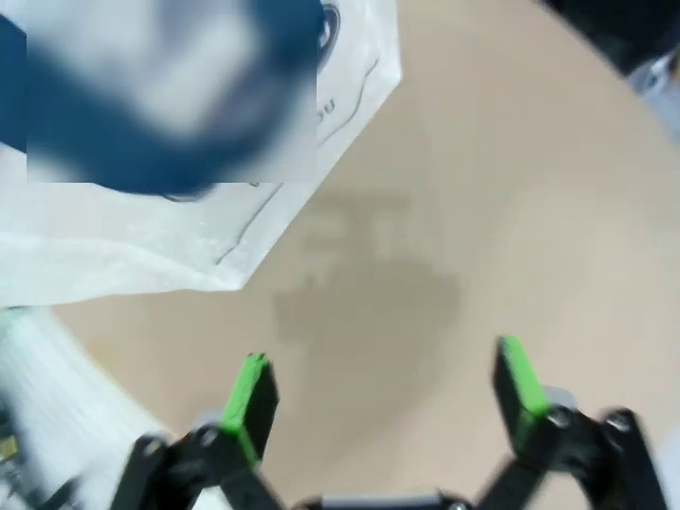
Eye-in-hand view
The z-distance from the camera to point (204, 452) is 9.0 centimetres.
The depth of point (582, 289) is 31.4 centimetres.
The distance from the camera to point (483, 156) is 31.8 centimetres.
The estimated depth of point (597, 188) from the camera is 30.8 centimetres.
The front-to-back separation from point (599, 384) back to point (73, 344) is 5.0 centimetres.
